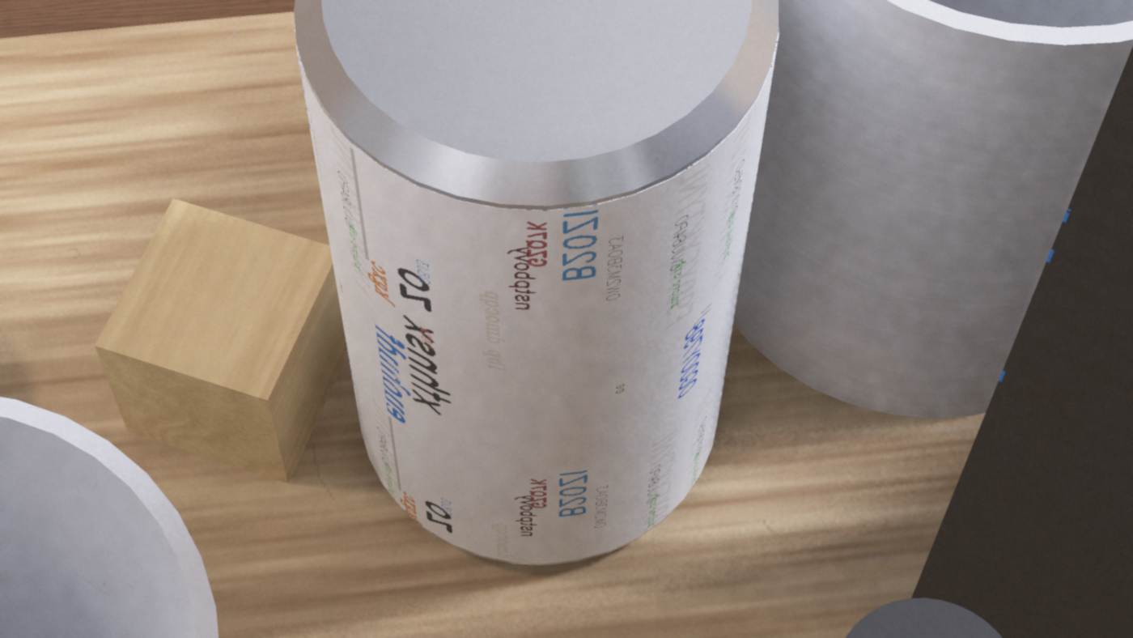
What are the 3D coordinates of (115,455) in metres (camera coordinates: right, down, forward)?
(-0.064, 0.019, 0.286)

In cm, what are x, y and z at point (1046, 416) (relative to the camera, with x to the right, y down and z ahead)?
(5.5, 1.1, 23.0)

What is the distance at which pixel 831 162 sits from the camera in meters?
0.322

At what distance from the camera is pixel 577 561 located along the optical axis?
0.357 m

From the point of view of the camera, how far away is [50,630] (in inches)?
13.09

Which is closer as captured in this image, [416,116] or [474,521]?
[416,116]

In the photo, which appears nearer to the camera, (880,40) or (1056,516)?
(1056,516)

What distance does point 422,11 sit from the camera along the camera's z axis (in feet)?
0.884

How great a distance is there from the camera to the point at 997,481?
24.7 centimetres

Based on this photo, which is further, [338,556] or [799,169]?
[338,556]

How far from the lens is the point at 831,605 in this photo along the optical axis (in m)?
0.358

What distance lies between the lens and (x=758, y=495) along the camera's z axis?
14.52 inches

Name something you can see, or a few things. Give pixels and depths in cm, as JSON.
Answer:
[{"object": "can", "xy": [537, 249], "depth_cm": 26.8}]

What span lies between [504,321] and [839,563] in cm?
10.6

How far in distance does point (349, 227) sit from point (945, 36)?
3.48 inches

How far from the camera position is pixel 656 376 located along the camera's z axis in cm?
30.9

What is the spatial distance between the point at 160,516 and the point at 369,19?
0.245 ft

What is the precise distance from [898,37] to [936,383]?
9.4 cm
